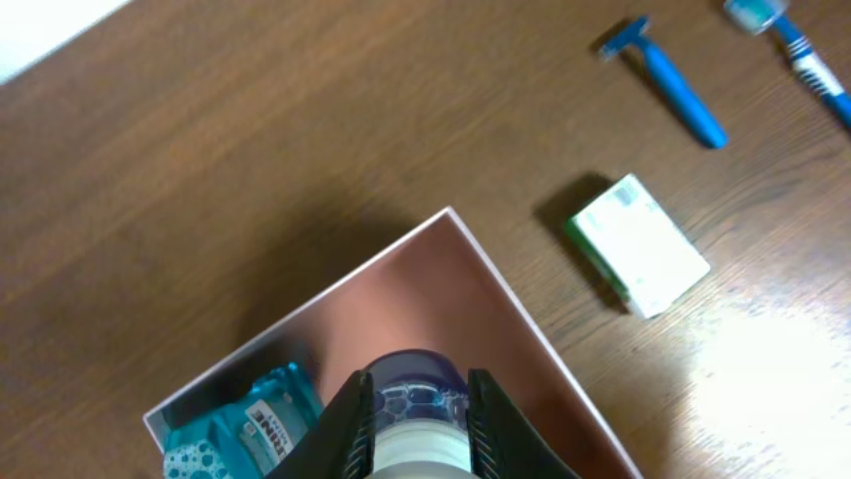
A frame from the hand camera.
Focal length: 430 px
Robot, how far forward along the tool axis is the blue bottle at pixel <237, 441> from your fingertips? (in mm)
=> Approx. 59 mm.
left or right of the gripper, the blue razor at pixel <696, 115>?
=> Should be right.
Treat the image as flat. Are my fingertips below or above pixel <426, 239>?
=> The fingertips appear below pixel <426, 239> in the image.
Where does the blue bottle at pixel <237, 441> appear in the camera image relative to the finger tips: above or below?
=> The blue bottle at pixel <237, 441> appears below the finger tips in the camera image.
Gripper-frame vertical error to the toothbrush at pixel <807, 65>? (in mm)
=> The up/down move of the end effector in its own frame that lines it up with the toothbrush at pixel <807, 65> is 48 mm up.
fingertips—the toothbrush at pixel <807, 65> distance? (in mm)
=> It measures 398 mm.
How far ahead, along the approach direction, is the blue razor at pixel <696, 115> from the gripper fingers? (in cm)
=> 25.3 cm from the fingertips.
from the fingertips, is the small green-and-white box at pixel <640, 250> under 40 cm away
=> yes
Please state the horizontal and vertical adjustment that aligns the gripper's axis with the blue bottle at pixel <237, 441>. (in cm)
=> In the end effector's frame, pointing the fingers straight at the blue bottle at pixel <237, 441> calls for a shift of 8.2 cm to the left and 8.9 cm down.
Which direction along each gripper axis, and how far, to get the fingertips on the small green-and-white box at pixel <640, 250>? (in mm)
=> Move the gripper 144 mm to the right, 61 mm down and 186 mm forward.
